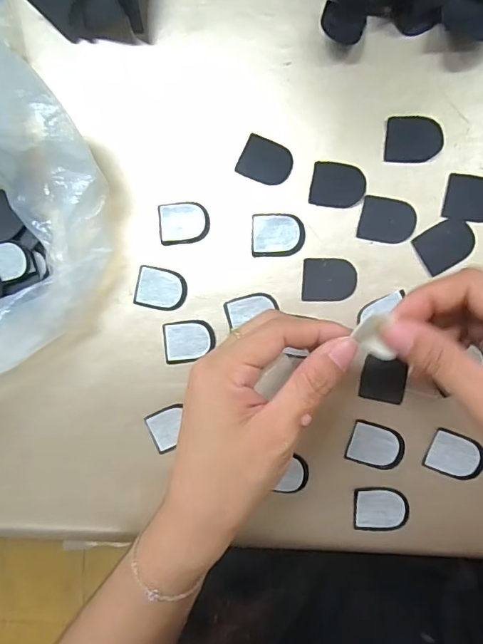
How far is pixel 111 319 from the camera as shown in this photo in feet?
0.997

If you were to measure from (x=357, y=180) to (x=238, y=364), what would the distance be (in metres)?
0.154

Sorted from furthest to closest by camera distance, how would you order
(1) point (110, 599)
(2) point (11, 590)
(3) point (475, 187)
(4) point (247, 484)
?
1. (2) point (11, 590)
2. (3) point (475, 187)
3. (1) point (110, 599)
4. (4) point (247, 484)

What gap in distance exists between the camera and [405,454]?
28.3 centimetres

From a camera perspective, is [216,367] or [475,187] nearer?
[216,367]

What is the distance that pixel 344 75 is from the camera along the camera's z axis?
28.5 cm

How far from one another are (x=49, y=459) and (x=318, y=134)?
289 mm

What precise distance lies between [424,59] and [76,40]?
0.230 meters

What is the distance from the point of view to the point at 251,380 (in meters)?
0.209

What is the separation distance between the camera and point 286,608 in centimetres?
35.7

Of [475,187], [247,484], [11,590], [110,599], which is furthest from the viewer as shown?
[11,590]

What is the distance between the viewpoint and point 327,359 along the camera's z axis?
0.686 feet

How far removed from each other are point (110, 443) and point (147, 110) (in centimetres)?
22.7

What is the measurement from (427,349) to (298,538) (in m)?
0.163

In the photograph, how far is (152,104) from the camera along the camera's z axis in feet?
0.975

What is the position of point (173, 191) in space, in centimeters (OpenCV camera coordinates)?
(-4.5, -8.7, 29.7)

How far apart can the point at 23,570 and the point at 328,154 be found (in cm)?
133.7

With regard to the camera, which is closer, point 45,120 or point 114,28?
point 45,120

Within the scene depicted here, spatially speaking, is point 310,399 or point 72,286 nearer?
point 310,399

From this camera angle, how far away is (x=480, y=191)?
0.905ft

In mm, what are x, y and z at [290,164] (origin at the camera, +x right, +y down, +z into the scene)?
(32, -102, 288)

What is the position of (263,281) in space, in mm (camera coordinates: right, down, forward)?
(15, -27, 292)

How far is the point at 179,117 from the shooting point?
0.972 ft
